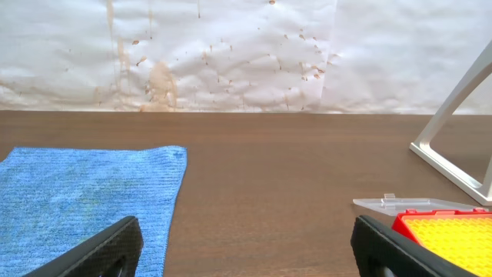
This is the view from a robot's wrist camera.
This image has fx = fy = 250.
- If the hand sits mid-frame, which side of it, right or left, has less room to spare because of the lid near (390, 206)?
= right
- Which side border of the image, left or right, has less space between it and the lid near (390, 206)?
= right
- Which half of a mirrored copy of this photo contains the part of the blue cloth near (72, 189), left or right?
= right
